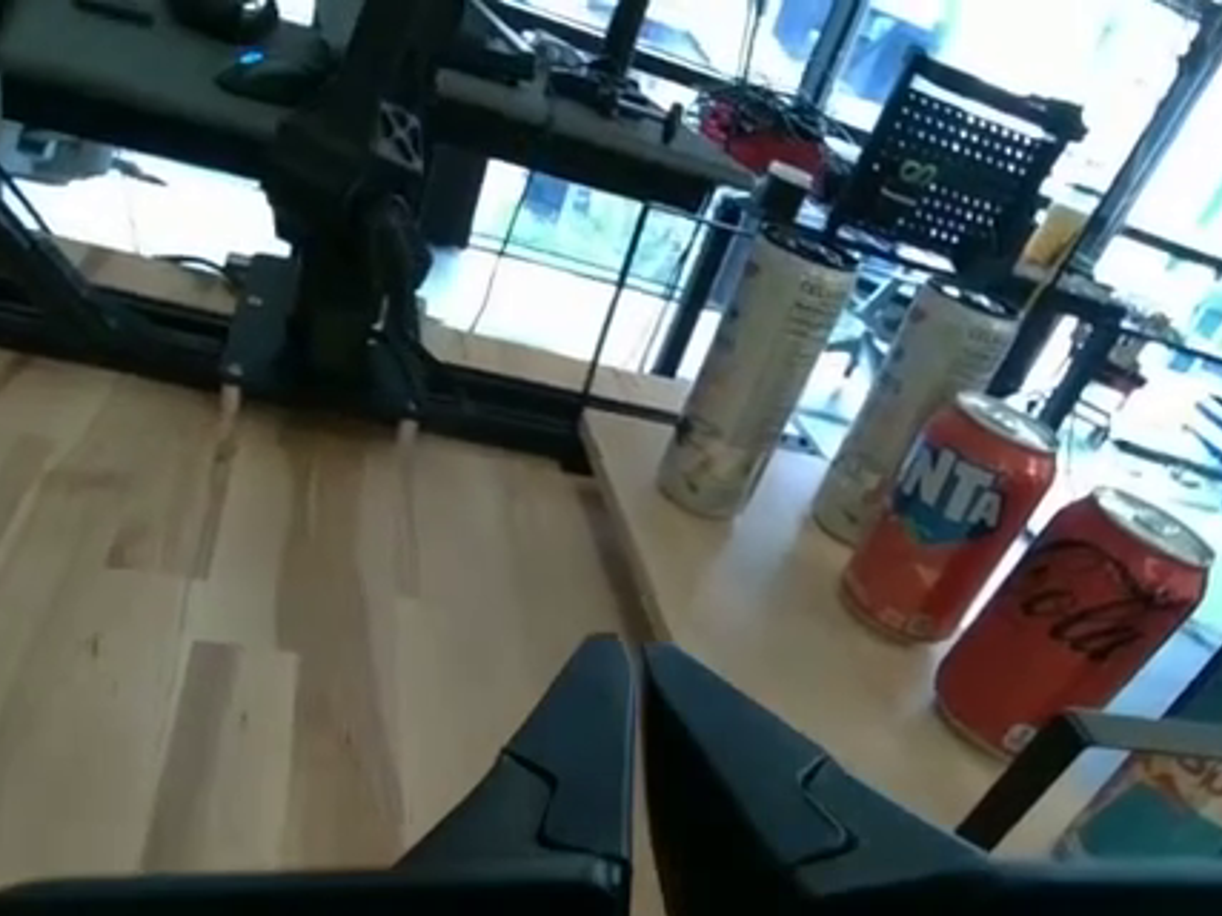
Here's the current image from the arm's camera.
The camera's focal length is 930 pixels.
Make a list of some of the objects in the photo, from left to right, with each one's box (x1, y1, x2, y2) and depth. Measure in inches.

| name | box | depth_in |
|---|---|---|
| tall white can | [658, 226, 856, 518] | 18.2 |
| tall white can | [813, 281, 1016, 544] | 19.5 |
| black mesh chair | [827, 49, 1085, 286] | 85.0 |
| red Coca-Cola can | [841, 392, 1056, 644] | 17.2 |
| red Coca-Cola can | [936, 487, 1213, 753] | 14.6 |

